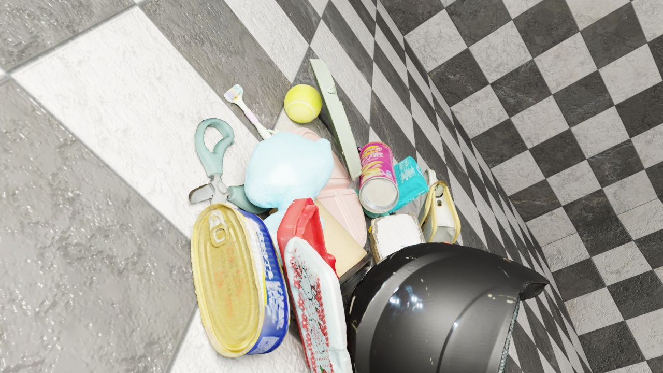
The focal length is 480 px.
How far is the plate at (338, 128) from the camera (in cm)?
84.6
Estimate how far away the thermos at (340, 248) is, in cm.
61.4
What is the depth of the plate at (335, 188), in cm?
75.8
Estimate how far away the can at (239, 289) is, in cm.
45.9
